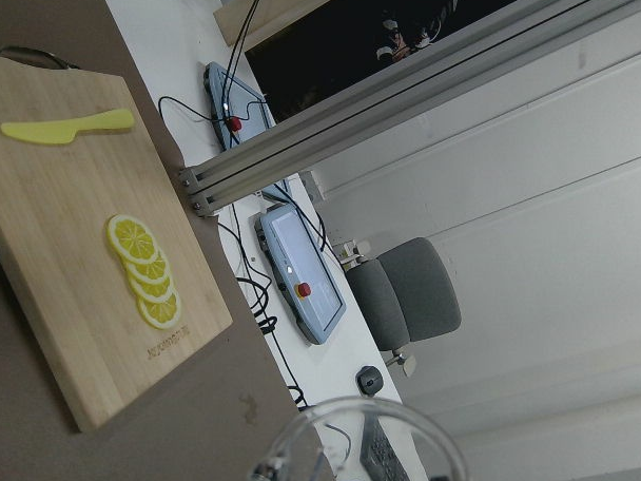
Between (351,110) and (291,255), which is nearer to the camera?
(351,110)

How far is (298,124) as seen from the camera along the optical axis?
1.872 feet

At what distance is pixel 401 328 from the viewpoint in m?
2.142

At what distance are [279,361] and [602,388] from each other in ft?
6.163

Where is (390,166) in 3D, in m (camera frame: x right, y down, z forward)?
(0.358, -0.380, 2.488)

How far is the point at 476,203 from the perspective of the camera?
95.06 inches

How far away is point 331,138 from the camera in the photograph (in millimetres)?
563

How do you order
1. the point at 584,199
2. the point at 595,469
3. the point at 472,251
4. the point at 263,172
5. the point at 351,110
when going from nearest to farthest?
the point at 351,110 < the point at 263,172 < the point at 595,469 < the point at 584,199 < the point at 472,251

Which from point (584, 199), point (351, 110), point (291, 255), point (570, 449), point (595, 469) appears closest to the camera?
point (351, 110)

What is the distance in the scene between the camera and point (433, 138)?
239.4 cm

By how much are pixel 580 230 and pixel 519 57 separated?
82.35 inches

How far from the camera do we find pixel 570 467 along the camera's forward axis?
2.004m

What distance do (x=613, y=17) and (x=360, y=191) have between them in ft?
6.929

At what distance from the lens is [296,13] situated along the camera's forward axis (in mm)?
1204

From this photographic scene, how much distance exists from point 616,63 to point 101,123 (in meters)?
2.273

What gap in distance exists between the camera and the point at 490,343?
8.461 feet

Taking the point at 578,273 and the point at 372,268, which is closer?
the point at 372,268

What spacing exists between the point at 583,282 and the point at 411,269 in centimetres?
89.3

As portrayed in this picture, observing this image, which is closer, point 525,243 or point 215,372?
point 215,372

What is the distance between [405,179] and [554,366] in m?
1.216

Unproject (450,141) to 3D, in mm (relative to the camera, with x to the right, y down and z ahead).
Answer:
(633, -480, 2373)

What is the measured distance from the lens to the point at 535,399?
2.269 m

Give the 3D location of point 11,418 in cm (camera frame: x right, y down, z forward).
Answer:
(-22.2, 12.8, 34.8)
